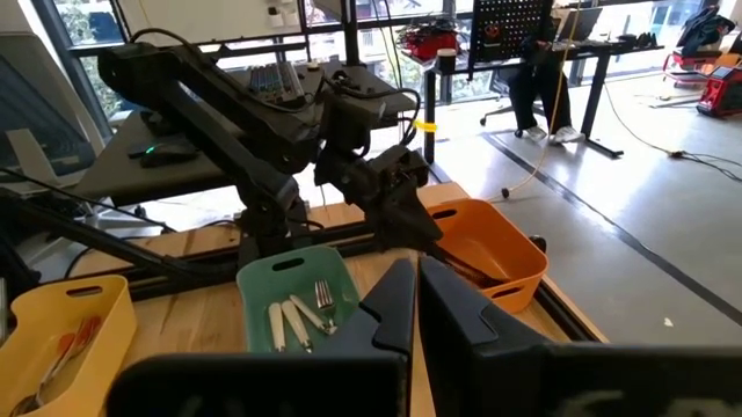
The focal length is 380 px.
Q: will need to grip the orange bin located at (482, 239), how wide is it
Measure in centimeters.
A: The real width of the orange bin located at (482, 239) is roughly 9.9 cm.
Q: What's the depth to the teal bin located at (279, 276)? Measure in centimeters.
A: The teal bin located at (279, 276) appears at a camera distance of 55.6 cm.
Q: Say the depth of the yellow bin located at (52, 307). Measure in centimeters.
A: Along the camera's viewing axis, the yellow bin located at (52, 307) is 51.6 cm out.
